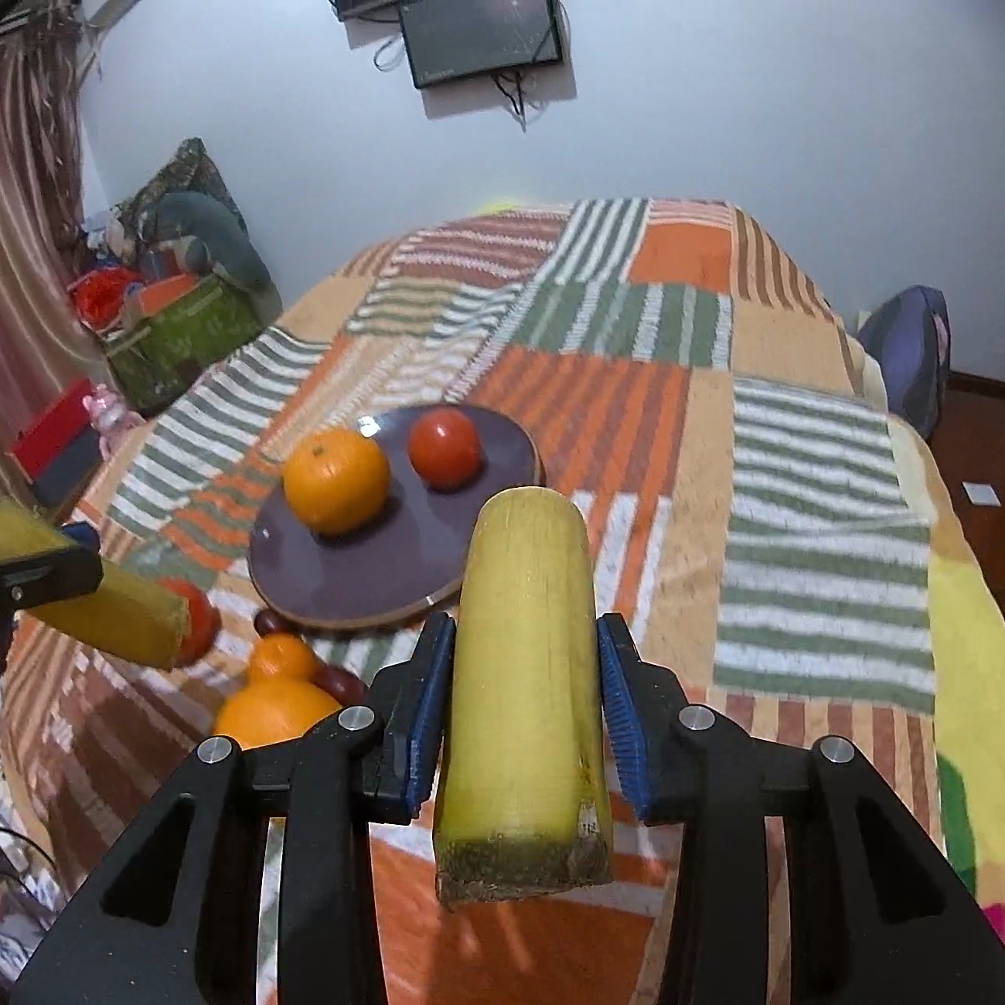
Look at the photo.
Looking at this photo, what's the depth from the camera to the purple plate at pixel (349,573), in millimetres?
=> Depth: 263 mm.
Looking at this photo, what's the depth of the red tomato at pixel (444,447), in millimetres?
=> Depth: 283 mm.
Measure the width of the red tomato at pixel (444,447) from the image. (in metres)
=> About 0.045 m across.
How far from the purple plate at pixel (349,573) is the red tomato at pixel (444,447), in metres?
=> It comes to 0.093 m.
